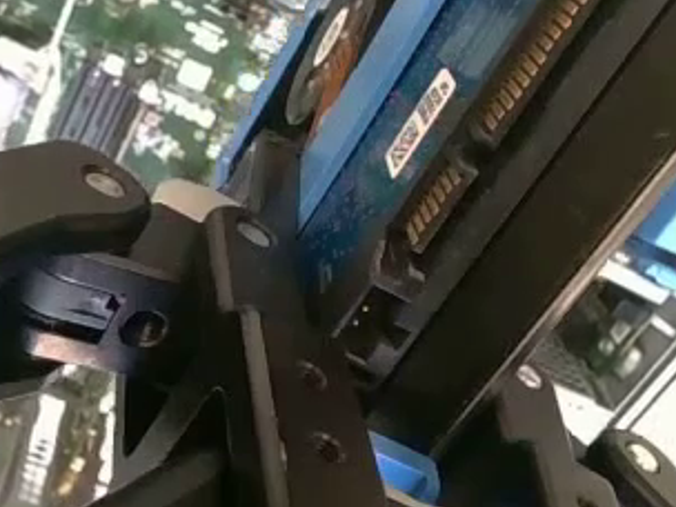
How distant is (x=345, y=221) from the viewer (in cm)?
12.3

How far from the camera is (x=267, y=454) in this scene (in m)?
0.079

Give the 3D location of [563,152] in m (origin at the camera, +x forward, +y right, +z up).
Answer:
(0.101, 0.026, 0.012)

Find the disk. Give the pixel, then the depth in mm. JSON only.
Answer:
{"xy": [501, 105], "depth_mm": 104}

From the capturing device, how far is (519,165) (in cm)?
10.3

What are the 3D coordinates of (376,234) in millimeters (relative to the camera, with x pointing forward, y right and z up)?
(113, 5, 2)

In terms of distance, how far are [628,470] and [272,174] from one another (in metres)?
0.073

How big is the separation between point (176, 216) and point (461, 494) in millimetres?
53

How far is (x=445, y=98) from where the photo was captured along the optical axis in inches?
4.40

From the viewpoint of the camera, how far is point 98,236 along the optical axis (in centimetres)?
10.2

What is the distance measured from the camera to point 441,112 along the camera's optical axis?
111 millimetres

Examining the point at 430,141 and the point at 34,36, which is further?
the point at 34,36

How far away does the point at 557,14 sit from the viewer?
9.9cm

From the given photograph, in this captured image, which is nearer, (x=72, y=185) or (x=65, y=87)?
(x=72, y=185)

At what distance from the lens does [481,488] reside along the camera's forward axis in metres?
0.110

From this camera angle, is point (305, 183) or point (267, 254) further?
point (305, 183)

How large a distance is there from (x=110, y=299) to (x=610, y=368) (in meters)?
0.332
